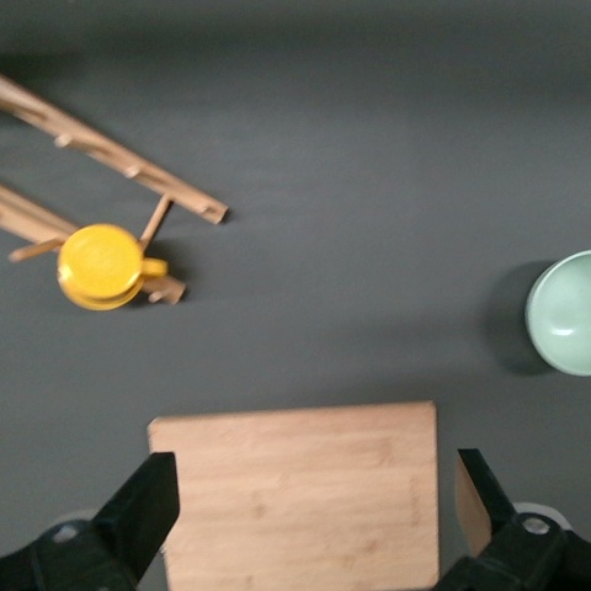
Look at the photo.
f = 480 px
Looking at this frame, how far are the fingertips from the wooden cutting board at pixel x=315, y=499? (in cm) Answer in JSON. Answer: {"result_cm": 43.8}
